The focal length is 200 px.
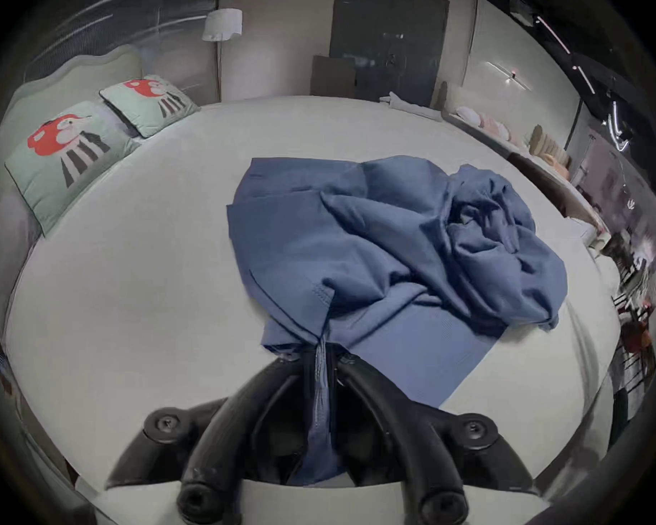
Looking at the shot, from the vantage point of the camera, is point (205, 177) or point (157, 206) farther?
point (205, 177)

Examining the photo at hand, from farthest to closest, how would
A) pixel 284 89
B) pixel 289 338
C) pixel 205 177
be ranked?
pixel 284 89, pixel 205 177, pixel 289 338

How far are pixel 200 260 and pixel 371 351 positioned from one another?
0.514 ft

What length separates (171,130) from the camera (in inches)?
18.77

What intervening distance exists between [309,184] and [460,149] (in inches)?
21.61

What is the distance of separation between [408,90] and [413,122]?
91.64 inches

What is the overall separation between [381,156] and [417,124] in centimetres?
50.4

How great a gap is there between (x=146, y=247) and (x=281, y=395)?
206 mm

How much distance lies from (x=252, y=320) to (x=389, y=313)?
0.093 meters

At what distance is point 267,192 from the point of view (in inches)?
8.02

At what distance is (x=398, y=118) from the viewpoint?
0.619 meters

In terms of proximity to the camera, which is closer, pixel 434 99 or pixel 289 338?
pixel 289 338

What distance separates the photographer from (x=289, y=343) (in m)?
0.117

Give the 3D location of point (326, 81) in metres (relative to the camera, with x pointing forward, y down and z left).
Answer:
(1.283, -1.536, 0.014)

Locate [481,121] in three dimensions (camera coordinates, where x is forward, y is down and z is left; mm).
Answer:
(1668, -1779, -1945)

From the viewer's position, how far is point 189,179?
23.2cm

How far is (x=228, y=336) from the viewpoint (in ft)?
0.402

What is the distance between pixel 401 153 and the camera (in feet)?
1.090

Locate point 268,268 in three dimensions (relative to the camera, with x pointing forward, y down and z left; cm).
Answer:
(14.7, 0.4, 4.4)

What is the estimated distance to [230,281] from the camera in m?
0.145

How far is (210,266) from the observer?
15.4 cm

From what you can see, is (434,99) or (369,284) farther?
(434,99)

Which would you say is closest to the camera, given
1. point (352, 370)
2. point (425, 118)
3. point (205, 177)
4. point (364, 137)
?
point (352, 370)
